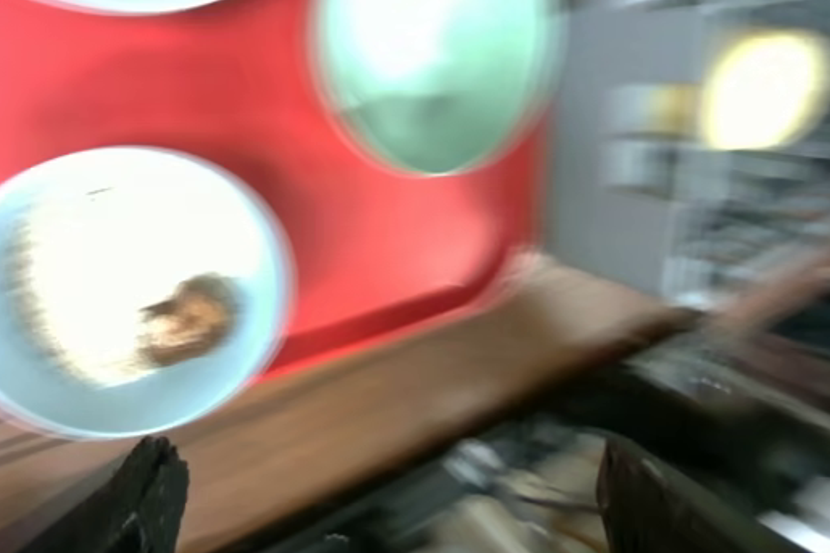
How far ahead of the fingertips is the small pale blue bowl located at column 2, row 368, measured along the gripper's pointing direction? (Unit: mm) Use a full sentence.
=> To be level with the small pale blue bowl located at column 2, row 368, the gripper must still advance 95 mm.
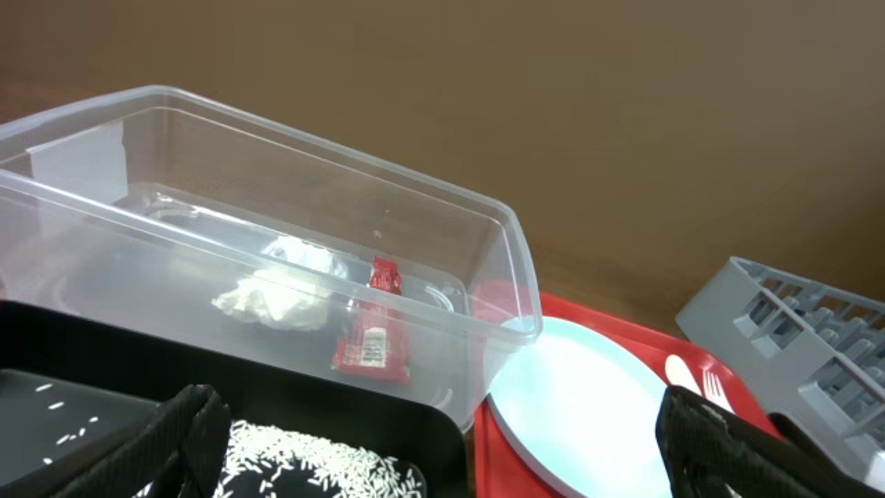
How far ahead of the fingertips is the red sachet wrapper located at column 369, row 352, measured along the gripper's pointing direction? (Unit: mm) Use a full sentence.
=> To be level with the red sachet wrapper located at column 369, row 352, the gripper must still advance 135 mm.
